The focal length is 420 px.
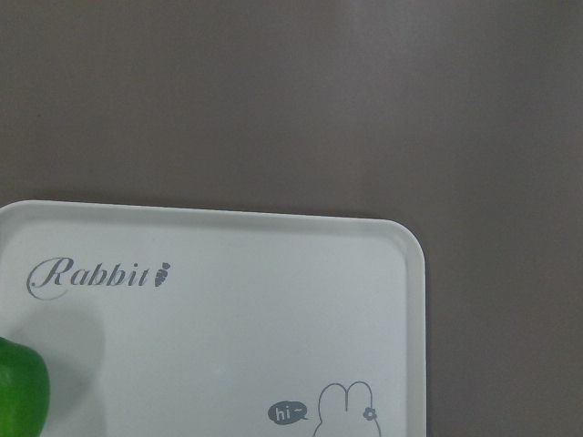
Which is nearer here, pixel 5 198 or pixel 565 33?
pixel 5 198

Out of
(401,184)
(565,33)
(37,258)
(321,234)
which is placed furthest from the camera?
(565,33)

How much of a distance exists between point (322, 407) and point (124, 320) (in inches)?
6.01

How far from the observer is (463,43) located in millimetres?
371

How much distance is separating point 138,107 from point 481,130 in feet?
0.92

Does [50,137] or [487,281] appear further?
[487,281]

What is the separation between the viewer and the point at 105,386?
10.74 inches

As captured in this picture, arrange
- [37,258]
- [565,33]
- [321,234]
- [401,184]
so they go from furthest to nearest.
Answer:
1. [565,33]
2. [401,184]
3. [321,234]
4. [37,258]

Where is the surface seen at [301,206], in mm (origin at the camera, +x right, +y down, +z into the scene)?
(8, -11, 320)

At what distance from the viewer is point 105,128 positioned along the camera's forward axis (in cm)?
29.0

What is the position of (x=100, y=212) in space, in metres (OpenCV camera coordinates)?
(-0.126, -0.006, 0.279)

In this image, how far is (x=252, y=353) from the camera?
299 mm

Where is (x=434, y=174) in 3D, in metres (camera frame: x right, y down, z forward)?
(0.118, -0.039, 0.351)

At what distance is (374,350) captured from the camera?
322 mm

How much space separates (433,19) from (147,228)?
294 millimetres

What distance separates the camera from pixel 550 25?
1.305 ft

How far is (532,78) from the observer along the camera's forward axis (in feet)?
1.27

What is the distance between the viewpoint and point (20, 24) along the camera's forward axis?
28.3cm

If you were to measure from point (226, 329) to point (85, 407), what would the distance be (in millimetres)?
100

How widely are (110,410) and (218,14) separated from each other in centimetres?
28.8

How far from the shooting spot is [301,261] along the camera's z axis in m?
0.32

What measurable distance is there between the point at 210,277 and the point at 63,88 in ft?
0.53

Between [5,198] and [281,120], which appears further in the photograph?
[281,120]
